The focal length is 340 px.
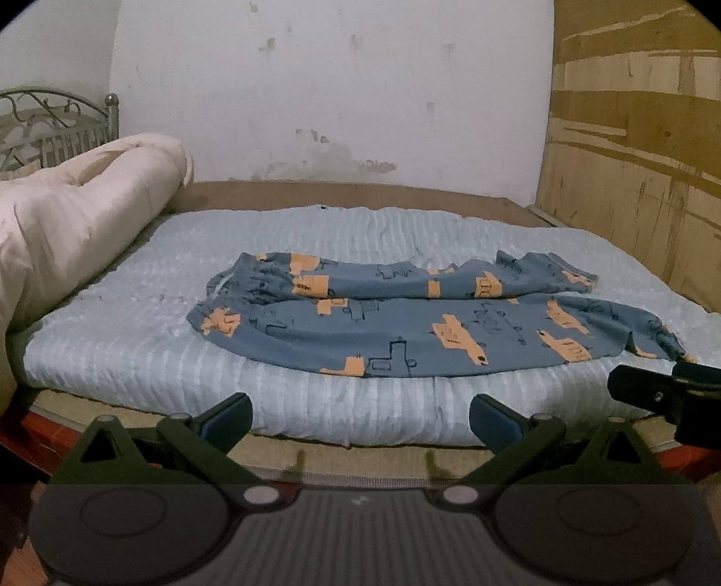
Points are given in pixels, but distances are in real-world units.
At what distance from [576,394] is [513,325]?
12.3cm

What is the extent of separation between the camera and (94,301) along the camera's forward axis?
379mm

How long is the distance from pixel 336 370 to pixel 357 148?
4.715 feet

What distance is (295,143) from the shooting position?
1.491m

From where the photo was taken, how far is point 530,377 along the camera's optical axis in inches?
10.97

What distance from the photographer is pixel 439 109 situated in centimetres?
140.2

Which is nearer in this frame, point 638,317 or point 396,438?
point 396,438

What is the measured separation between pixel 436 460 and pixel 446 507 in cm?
23.2

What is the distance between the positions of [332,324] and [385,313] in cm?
6.2

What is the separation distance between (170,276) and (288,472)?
0.367 m

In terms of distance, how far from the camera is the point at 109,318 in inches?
13.42

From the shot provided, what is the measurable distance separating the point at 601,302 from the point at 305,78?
1511mm

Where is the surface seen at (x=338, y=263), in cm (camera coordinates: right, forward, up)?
(-3.3, 50.8, 4.4)

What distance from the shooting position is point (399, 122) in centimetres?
143.8

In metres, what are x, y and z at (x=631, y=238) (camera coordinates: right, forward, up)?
(0.892, 0.848, 0.198)

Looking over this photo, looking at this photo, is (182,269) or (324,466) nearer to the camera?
(324,466)

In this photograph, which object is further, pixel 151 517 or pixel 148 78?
pixel 148 78

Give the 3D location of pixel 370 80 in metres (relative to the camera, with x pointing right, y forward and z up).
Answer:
(0.043, 1.350, 0.984)

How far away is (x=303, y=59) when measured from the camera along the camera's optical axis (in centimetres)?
130.0

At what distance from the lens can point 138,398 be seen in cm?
26.4

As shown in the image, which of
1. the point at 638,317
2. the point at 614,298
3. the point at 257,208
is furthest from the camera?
the point at 257,208

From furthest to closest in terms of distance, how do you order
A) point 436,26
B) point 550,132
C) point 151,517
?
point 550,132 > point 436,26 > point 151,517

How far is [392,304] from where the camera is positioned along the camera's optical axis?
0.386 meters
